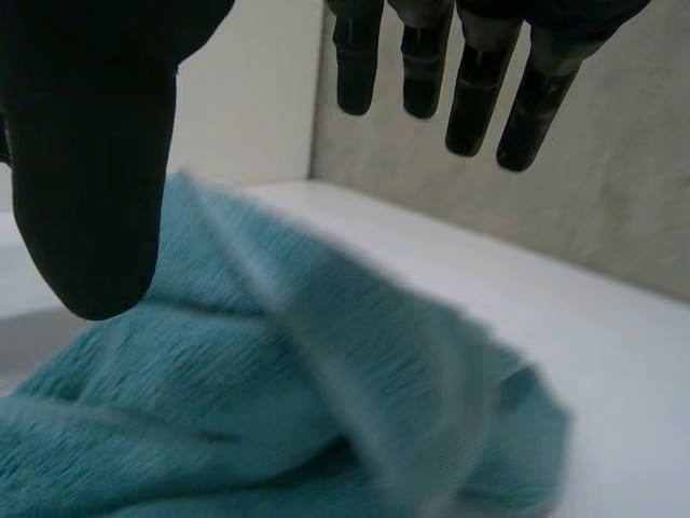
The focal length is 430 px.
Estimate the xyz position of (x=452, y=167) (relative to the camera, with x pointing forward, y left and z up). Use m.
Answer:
(0.731, -0.191, 0.151)

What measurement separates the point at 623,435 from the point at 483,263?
0.305 m

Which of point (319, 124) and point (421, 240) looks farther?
point (319, 124)

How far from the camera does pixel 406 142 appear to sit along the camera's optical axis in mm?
785

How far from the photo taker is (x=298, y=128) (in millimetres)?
899

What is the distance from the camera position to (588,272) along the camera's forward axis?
60.7 centimetres

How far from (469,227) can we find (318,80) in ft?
1.479

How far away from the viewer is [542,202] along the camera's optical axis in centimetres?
63.8

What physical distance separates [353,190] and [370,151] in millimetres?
94

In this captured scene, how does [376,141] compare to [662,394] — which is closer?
[662,394]

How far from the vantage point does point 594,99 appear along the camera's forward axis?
0.566 m

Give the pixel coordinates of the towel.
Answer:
[271, 378]

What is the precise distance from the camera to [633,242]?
1.862ft

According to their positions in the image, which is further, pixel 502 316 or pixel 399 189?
pixel 399 189

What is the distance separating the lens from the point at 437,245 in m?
0.644

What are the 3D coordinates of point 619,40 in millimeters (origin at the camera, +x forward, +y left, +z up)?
(535, -354, 273)

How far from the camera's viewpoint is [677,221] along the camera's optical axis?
530 mm

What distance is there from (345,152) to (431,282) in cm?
46.1
